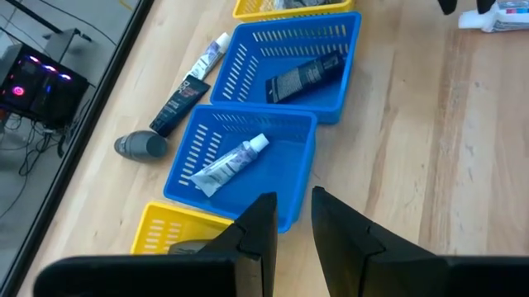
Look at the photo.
Going from the bottom of the image toward the top, which do you get to later: the white tube located at (x=217, y=173) or the dark tube located at (x=193, y=87)?
1: the white tube
2: the dark tube
-> 2
Turn the image a quarter turn anticlockwise: which of the white tube located at (x=217, y=173) or the dark tube located at (x=193, y=87) is then nearer the right-hand edge?
1: the white tube
2: the dark tube
-> 1
